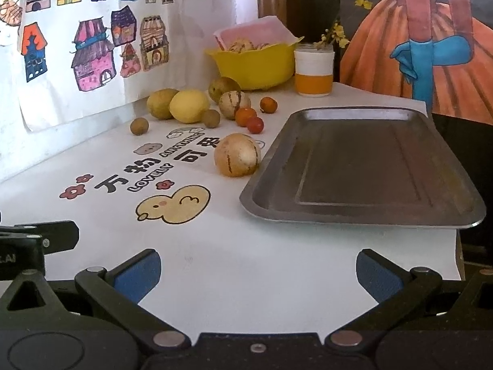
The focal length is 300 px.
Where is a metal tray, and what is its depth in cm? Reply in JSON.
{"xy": [361, 165], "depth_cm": 31.1}
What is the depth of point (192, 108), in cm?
44.3
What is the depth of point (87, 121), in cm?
41.5
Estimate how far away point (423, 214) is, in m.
0.220
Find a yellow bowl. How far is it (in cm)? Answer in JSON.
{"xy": [269, 67], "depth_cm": 58.8}
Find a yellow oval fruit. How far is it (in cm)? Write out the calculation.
Location: (188, 105)
Edge pixels: (169, 106), (209, 106)
Apparent size = 209 − 169 = 40 px
Physical size ≈ 6.3 cm
Depth = focal length × physical size / apparent size = 300 × 6.3 / 40 = 47.2 cm
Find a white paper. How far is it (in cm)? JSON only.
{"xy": [53, 98], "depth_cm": 34.6}
